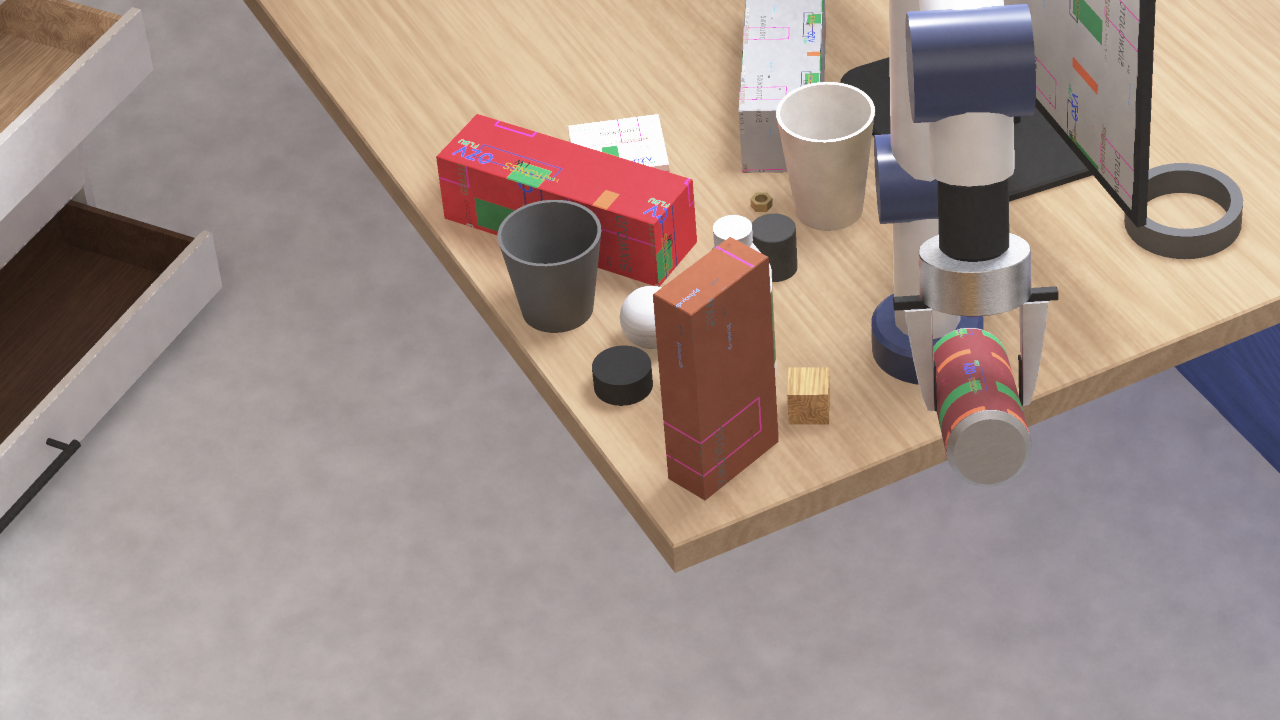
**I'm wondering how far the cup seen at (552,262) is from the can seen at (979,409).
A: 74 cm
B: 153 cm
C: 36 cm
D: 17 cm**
A

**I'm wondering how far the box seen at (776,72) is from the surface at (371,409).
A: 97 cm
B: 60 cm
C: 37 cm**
A

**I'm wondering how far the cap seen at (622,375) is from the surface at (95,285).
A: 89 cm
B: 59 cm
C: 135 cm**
C

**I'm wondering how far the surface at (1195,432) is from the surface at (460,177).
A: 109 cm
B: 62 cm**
A

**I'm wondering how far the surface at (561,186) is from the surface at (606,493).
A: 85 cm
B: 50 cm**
A

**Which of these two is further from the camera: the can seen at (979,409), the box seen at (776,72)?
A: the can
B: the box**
B

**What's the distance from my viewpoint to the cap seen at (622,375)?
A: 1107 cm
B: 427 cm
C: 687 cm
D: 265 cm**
D

